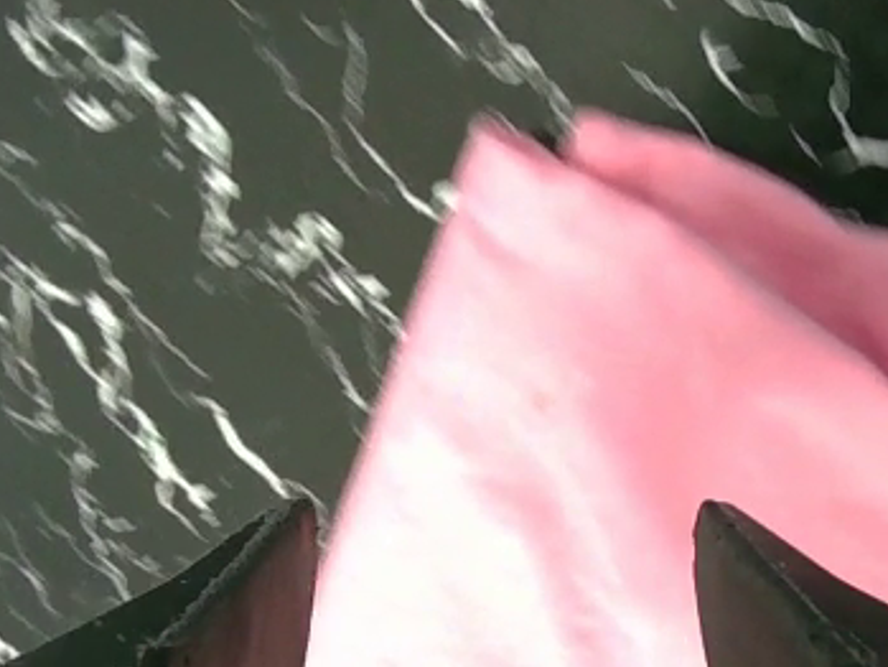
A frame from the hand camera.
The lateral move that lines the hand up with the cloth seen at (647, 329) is 1.5 inches right.
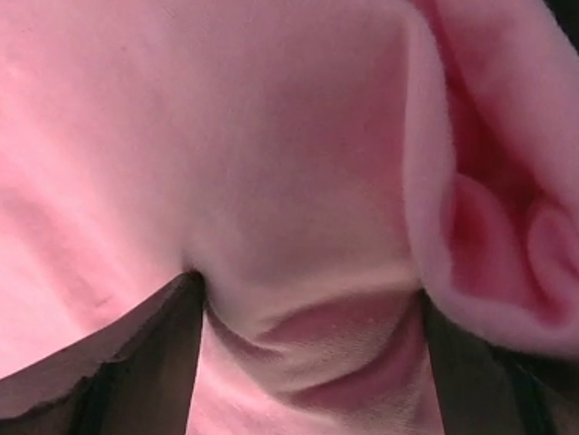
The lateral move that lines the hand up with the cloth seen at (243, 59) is 0.5 inches left.
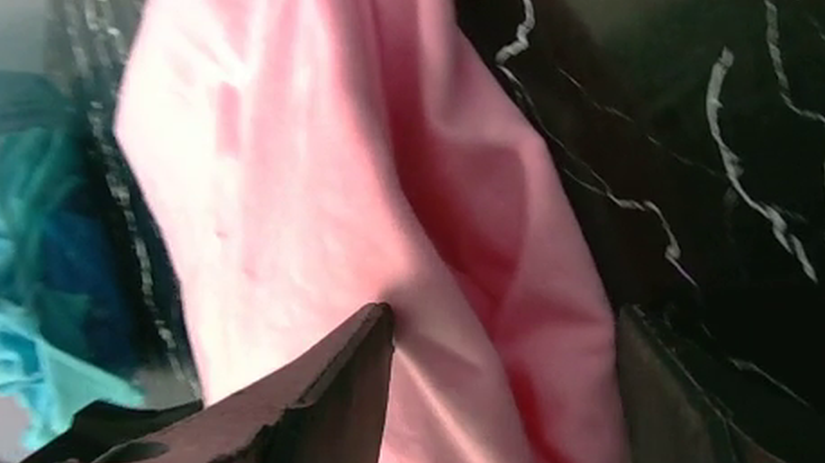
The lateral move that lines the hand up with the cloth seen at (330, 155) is 1.5 inches left.
